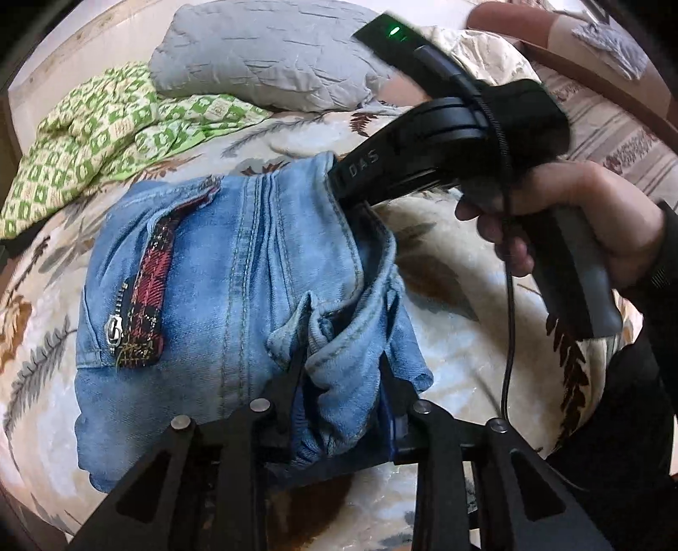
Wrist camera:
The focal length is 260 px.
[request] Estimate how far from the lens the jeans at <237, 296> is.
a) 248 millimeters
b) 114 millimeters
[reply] b
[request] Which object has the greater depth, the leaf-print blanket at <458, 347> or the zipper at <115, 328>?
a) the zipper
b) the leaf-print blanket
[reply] b
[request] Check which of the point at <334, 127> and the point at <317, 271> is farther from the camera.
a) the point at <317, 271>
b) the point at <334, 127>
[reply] b
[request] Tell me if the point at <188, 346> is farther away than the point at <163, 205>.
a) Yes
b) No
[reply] b
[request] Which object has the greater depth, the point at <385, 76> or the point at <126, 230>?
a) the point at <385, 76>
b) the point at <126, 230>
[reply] a
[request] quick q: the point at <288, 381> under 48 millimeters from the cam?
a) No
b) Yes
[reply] a
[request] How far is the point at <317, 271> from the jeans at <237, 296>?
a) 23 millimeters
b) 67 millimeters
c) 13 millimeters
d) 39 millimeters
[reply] d
